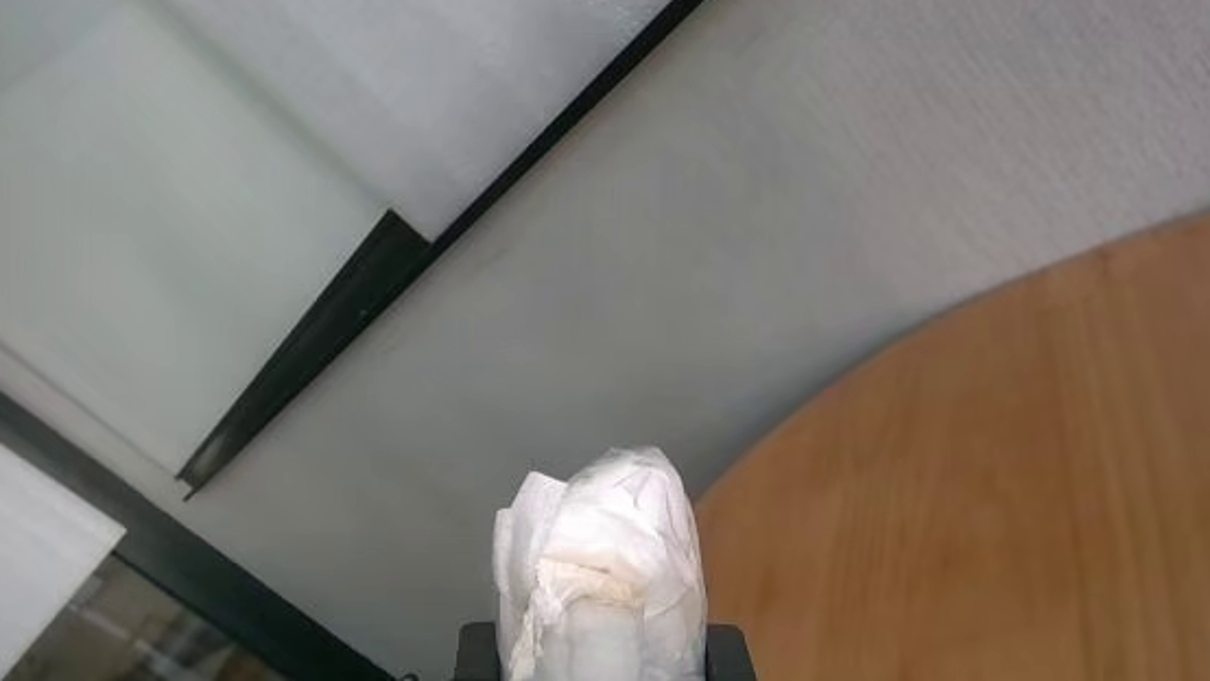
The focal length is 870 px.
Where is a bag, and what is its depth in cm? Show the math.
Location: (599, 579)
Endpoints: (501, 656), (703, 633)
Span in the image = sqrt((703 - 501)^2 + (656 - 633)^2) = 203 px
True span ≈ 3.6 cm
Distance = focal length * true span / span in the image = 870 * 3.6 / 203 = 15.4 cm
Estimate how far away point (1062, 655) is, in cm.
31.5
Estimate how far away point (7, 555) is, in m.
2.009
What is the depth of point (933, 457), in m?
0.447
